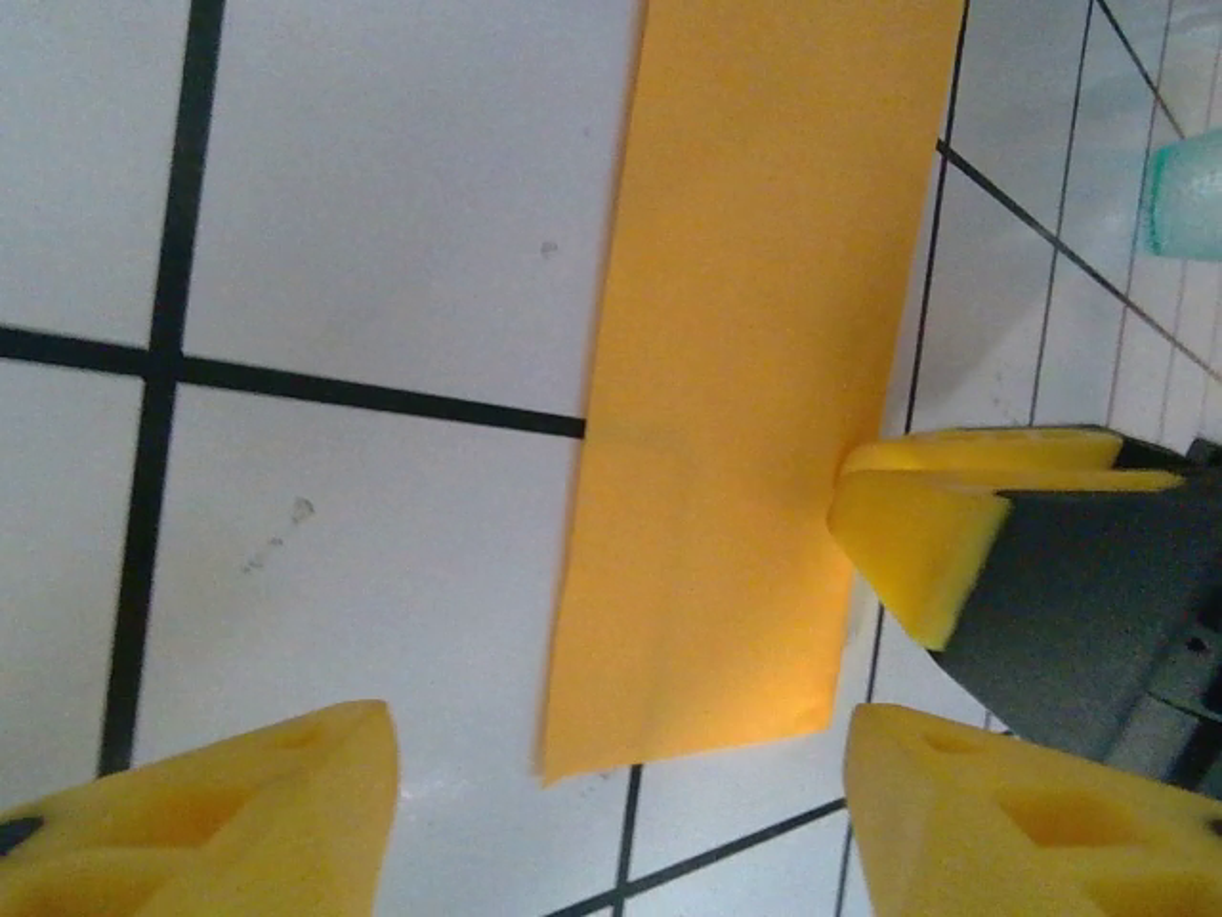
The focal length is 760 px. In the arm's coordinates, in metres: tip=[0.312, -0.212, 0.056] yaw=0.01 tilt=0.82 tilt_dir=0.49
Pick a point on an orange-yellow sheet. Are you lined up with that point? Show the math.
Orange-yellow sheet: at (783, 125)
Spot straight below the gripper: (427, 642)
Error right in the picture ≈ 0.093 m
Error up in the picture ≈ 0.103 m
Picture right, in the arm's axes = (cos(yaw), sin(yaw)) = (cos(0.01), sin(0.01)) = (1.000, 0.010)
Picture up, in the arm's axes = (-sin(yaw), cos(yaw)) = (-0.010, 1.000)
Move = error right × picture right + error up × picture up = 0.093 × (1.000, 0.010) + 0.103 × (-0.010, 1.000) = (0.092, 0.104) m
New position = tip + move = (0.312, -0.212) + (0.092, 0.104) = (0.404, -0.108) m
Length of the move = √(0.092² + 0.104²) = 0.139 m
Lined up (within 0.02 m)? 0.139 ≥ 0.02, so no
